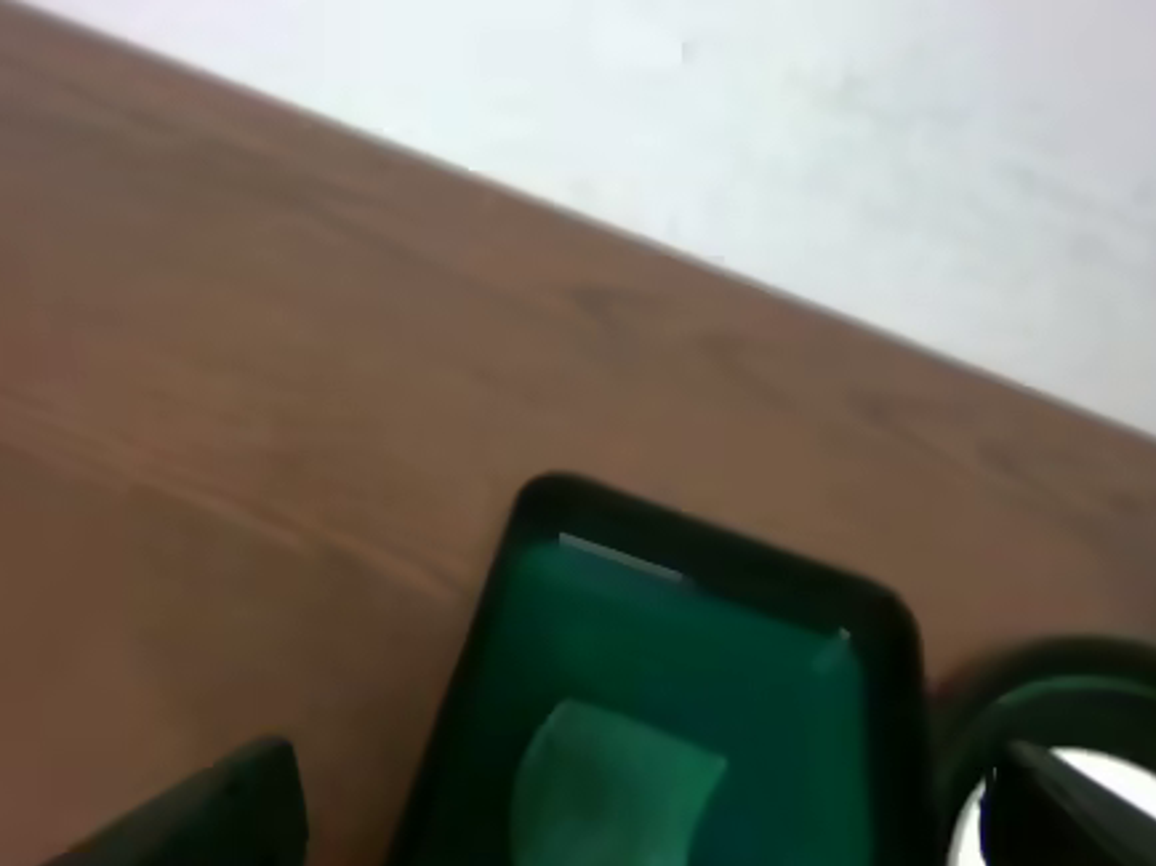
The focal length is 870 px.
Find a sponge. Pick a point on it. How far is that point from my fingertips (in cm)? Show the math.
Where the fingertips would meet: at (635, 787), depth ≈ 9.5 cm
Sponge: at (616, 784), depth ≈ 30.2 cm
Forward = object depth - fingertip depth = 30.2 - 9.5 = 20.7 cm
Right of the fingertips ≈ -0.9 cm
Down from the fingertips ≈ 7.2 cm
Distance = sqrt(forward^2 + right^2 + down^2) = sqrt(20.7^2 + (-0.9)^2 + 7.2^2) = 21.9 cm
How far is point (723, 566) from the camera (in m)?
0.407
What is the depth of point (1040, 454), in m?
0.603
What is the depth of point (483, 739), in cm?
32.6
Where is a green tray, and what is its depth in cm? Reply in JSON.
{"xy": [813, 664], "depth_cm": 40.2}
